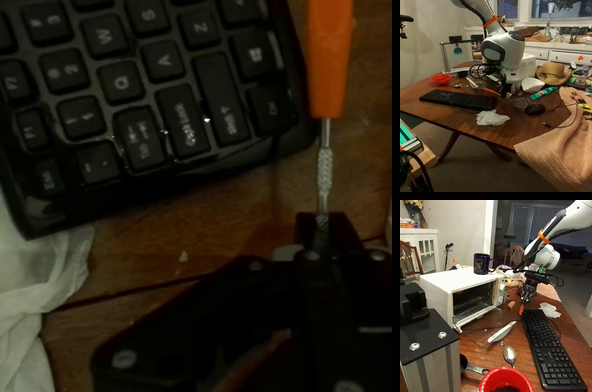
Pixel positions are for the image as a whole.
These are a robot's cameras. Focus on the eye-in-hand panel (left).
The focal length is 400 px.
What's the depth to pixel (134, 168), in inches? It's 6.6 inches away.
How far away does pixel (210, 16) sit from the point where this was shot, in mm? Looks like 170 millimetres.
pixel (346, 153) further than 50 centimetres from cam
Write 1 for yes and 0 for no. 0
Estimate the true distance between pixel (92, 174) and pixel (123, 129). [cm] roughly 2.2 centimetres
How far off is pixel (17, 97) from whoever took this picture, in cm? Somewhere near 16.1 centimetres.
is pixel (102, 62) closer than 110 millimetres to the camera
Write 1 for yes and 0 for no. 0
